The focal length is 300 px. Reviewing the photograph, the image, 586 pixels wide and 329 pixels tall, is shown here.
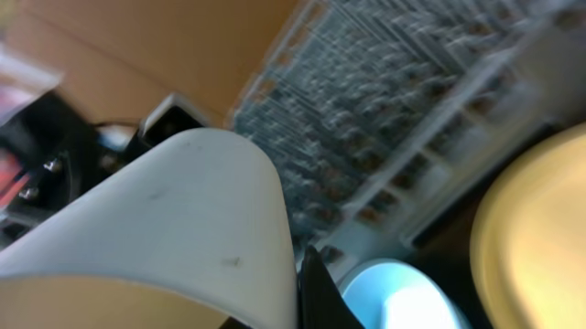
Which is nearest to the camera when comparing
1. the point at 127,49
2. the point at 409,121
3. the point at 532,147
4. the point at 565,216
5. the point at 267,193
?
the point at 267,193

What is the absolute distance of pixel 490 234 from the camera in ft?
0.752

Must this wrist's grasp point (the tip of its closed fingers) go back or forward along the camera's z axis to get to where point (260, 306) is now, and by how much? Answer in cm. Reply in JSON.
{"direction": "back", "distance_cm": 3.9}

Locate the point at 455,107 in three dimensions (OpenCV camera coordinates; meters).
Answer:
(0.113, -0.038, 0.202)

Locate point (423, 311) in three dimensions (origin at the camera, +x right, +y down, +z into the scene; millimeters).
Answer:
(113, 126, 251)

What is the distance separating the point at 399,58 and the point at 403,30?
49 mm

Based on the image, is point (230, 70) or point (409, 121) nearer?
point (409, 121)

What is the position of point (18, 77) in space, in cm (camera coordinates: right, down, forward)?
(-68.7, -21.8, 74.5)

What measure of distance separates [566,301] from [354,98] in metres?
0.334

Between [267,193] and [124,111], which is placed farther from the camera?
[124,111]

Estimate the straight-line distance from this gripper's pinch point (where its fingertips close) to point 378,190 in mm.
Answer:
154

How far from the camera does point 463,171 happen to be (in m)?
0.235

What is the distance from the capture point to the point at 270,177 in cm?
11.5

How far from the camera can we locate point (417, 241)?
27.1cm

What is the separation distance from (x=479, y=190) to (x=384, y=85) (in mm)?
211

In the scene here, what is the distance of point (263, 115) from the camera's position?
0.668 meters

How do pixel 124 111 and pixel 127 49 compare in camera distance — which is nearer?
pixel 127 49

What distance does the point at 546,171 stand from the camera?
0.218m

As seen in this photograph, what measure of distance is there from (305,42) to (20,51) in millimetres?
693

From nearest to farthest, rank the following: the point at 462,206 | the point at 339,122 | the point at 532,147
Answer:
the point at 532,147 → the point at 462,206 → the point at 339,122

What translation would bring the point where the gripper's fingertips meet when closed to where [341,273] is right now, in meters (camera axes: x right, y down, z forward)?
(0.049, 0.070, 0.186)

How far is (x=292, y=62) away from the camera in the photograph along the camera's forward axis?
24.80 inches

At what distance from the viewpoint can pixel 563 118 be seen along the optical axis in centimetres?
22.1

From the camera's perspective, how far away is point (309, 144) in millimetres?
492

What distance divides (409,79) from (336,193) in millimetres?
173

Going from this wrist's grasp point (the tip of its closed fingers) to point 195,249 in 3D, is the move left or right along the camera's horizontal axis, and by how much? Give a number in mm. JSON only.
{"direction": "left", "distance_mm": 17}

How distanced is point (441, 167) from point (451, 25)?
0.221 metres
